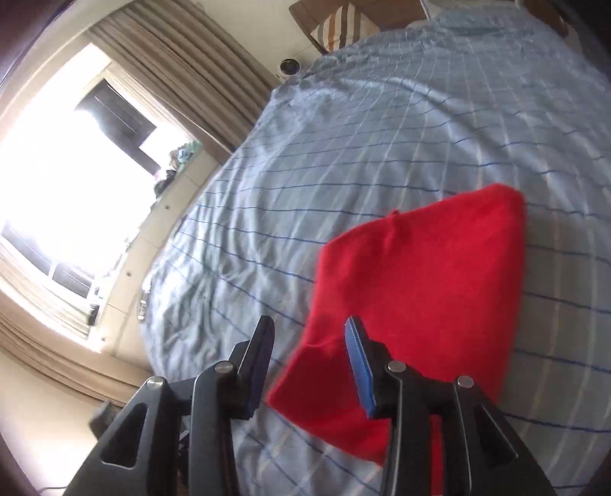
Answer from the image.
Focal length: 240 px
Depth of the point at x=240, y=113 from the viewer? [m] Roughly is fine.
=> 1.67 metres from the camera.
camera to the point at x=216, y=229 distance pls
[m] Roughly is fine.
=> 0.49 metres, roughly.
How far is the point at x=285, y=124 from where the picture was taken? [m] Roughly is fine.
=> It's about 0.67 metres away.
